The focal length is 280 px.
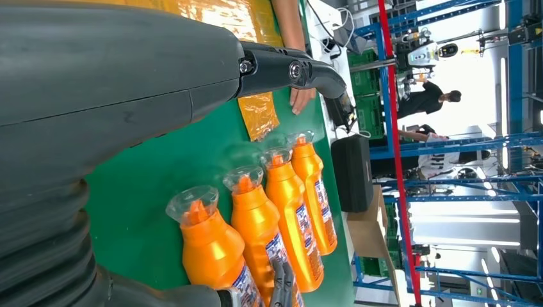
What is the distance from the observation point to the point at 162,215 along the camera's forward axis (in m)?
0.316

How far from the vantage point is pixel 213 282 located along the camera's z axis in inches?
12.40

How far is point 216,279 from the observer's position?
31.6 cm
